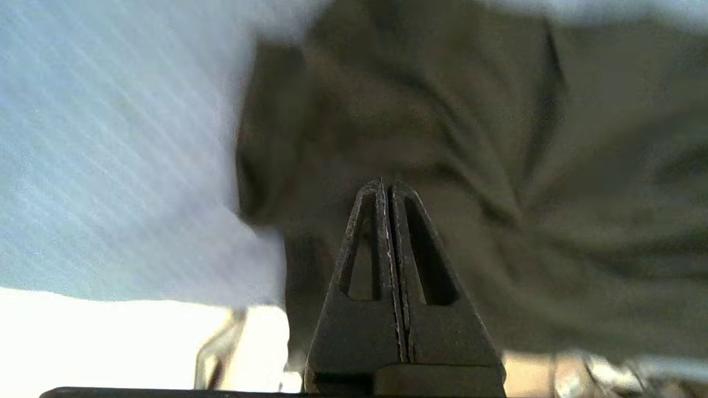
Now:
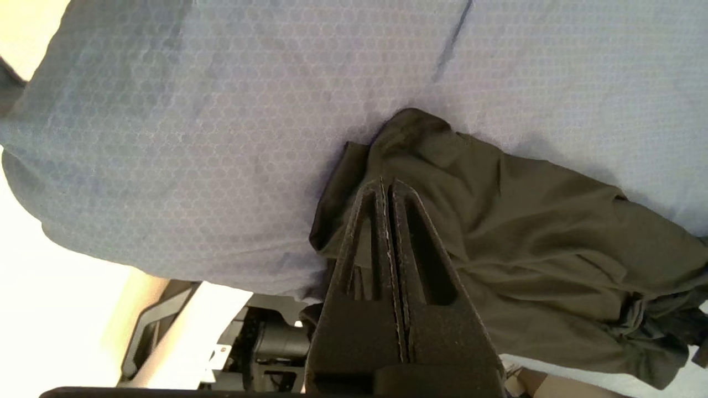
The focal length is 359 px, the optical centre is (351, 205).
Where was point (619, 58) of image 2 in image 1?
out of view
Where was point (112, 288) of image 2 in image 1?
[183, 326]
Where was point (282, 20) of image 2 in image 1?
out of view
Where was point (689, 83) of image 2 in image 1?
out of view
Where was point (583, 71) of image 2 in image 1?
out of view
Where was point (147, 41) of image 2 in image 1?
out of view
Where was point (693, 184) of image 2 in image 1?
out of view
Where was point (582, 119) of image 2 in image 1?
out of view
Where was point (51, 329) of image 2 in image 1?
[137, 373]
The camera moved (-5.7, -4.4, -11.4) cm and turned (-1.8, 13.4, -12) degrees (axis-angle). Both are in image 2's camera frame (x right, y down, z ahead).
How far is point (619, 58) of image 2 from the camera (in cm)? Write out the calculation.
In image 1: out of view, so can't triangulate
Depth by eye ~ 27.8 cm
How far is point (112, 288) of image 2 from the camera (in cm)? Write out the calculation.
In image 1: (183, 326)
Lens distortion: small
With the camera's turn undone = (183, 326) rotated by (1.8, -13.4, 12) degrees = (43, 280)
Shift in x = 43 - 112 = -69 px
Pixels from centre = 43 - 351 = -308 px
Depth = (focal length * move right - pixels from centre * move ahead) / shift = (359 * (-5.7) - (-308) * (-11.4)) / (-69) = (-2046.3 - 3511.2) / (-69) = -5557.5 / (-69) = 80.5 cm
